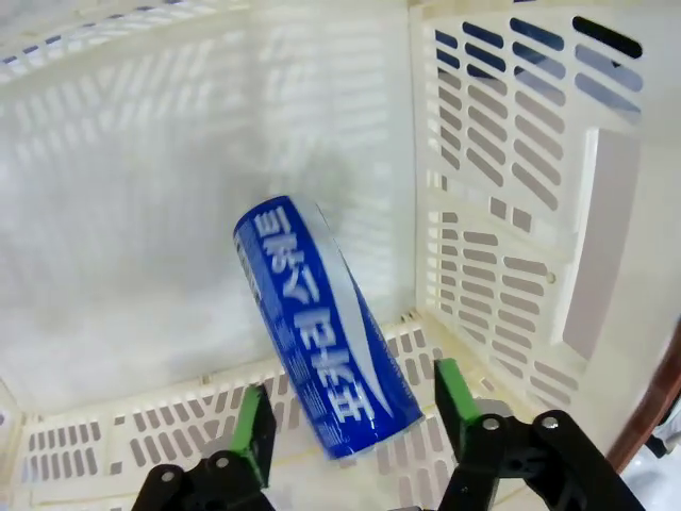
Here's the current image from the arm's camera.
Pixel (448,55) is at a depth of 18.6cm.
Measured from the camera, the farther of pixel (514,56) and pixel (51,360) is pixel (51,360).
The depth of pixel (234,379) is 26.5cm.
The distance of pixel (514,56) from pixel (239,188) is about 16.4cm.
In this image, the depth of pixel (336,61) is roughly 19.8cm.
The distance from pixel (51,360) to pixel (234,379) is 14.3cm.
